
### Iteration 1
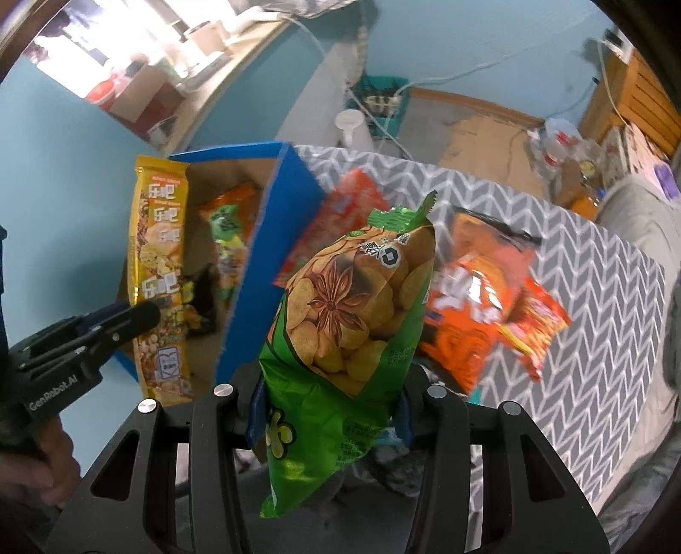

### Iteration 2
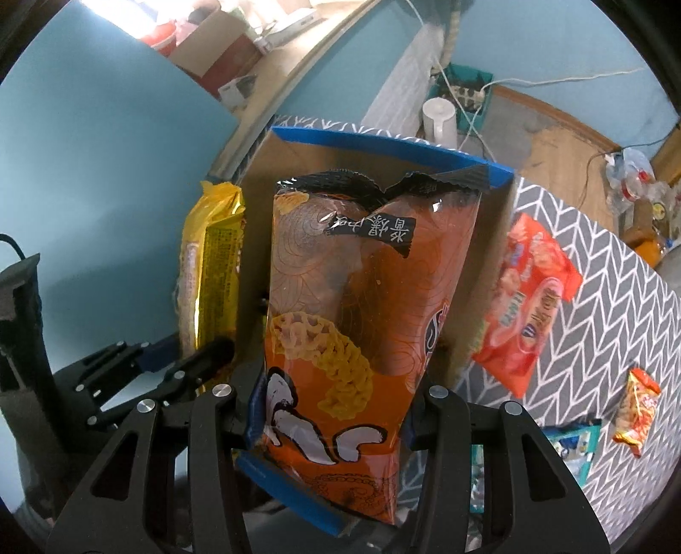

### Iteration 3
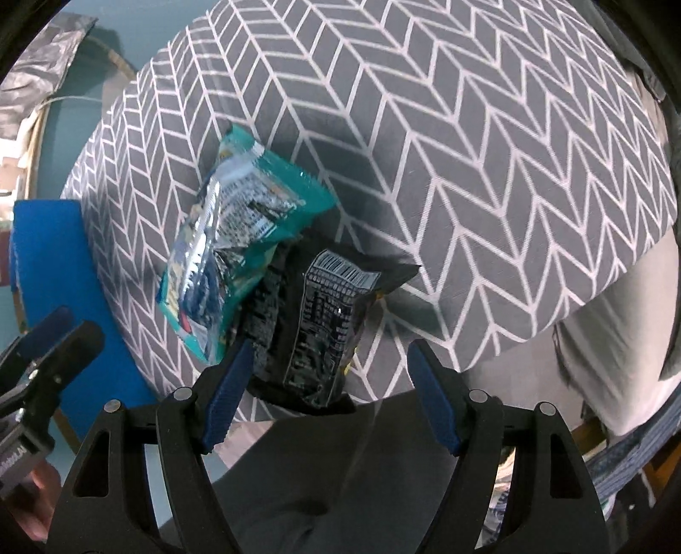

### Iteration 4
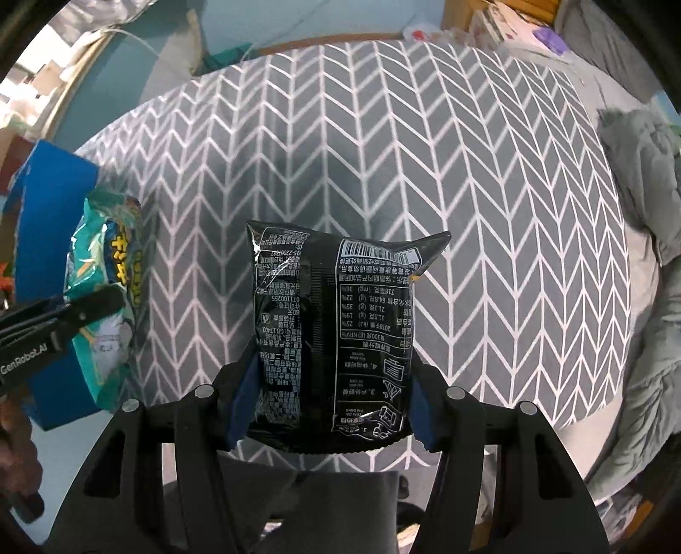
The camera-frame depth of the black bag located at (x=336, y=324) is 3.7 inches.
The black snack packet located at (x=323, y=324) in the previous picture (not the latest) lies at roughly 5.1 inches from the camera.
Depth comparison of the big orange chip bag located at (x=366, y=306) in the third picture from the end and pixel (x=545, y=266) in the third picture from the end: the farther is pixel (x=545, y=266) in the third picture from the end.
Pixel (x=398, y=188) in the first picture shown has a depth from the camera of 11.8 inches.
